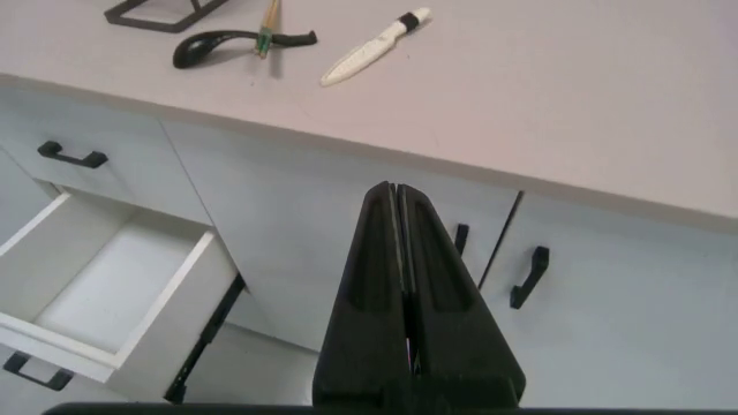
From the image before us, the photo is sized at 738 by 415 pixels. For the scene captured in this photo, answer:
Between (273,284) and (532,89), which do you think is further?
(273,284)

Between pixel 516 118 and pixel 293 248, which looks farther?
pixel 293 248

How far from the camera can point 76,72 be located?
1.399 feet

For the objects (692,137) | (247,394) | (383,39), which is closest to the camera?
(692,137)

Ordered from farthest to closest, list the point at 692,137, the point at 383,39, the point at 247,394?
the point at 247,394, the point at 383,39, the point at 692,137

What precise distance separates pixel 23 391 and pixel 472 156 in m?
1.242

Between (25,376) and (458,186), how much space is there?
68.1cm

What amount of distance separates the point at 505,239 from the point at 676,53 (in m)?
0.322

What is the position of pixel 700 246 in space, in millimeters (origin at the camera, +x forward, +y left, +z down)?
(349, -310, 37)

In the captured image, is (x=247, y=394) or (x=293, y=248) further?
(x=247, y=394)

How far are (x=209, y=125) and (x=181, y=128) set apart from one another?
56mm

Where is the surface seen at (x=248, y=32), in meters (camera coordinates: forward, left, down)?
(0.450, 0.141, -0.207)

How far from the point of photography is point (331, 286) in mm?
623

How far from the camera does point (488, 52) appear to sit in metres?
0.499

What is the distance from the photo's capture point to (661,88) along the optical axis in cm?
41.9

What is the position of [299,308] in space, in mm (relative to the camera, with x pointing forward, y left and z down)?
(750, 134, 202)

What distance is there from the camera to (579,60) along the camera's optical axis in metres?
0.480

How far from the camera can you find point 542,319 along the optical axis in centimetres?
51.3

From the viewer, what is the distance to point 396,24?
500mm

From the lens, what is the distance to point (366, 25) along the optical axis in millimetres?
542

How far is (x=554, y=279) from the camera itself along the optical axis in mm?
449

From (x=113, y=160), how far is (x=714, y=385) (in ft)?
2.885

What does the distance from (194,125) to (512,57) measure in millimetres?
400
